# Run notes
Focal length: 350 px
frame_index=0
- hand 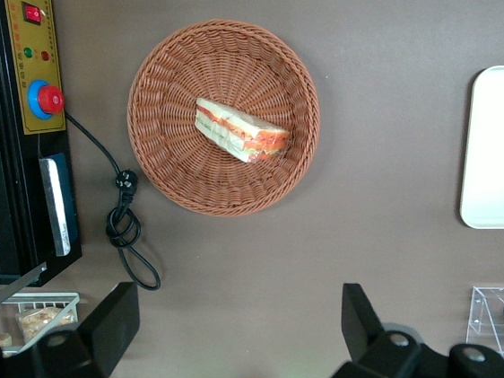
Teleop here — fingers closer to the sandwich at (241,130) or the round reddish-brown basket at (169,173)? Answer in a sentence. The hand is nearer to either the sandwich at (241,130) or the round reddish-brown basket at (169,173), and that one is the sandwich.
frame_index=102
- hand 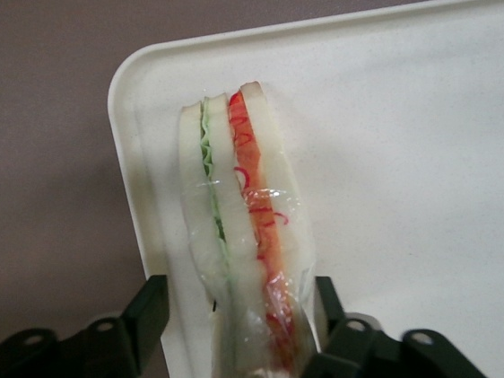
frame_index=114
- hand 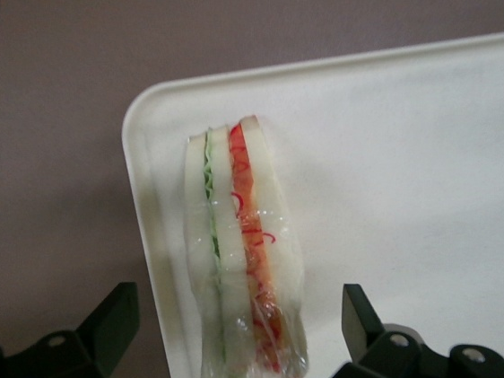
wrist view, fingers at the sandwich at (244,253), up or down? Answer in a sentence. As shown by the wrist cam, the gripper reaches the sandwich at (244,253) in aim by moving up.
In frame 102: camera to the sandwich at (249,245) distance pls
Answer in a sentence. The estimated depth of the sandwich at (249,245) from the camera is 146 millimeters.
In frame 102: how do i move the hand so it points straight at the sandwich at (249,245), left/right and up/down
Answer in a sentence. The alignment correction needed for the sandwich at (249,245) in the tool frame is 4 millimeters to the right and 27 millimeters up.
